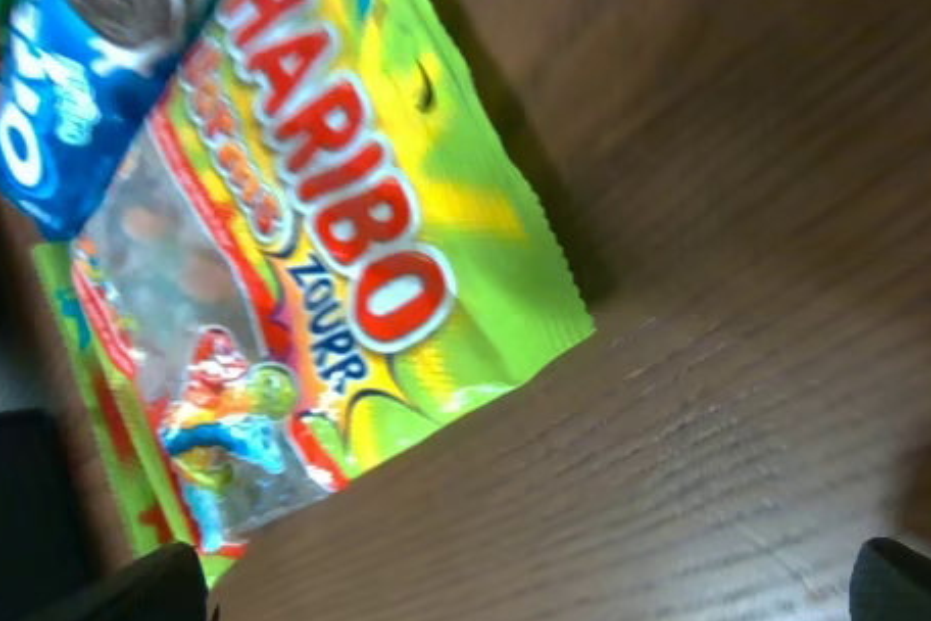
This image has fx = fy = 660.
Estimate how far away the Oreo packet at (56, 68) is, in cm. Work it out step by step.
Physical span ≈ 4.3 cm
Edges: (8, 41), (141, 118)
Span in pixels = √((141 − 8)² + (118 − 41)²) = 154 px
Depth = focal length × physical span / span in pixels = 660 × 4.3 / 154 = 18.4 cm
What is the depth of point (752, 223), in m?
0.11
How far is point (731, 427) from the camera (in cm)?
11.7
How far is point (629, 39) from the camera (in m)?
0.12
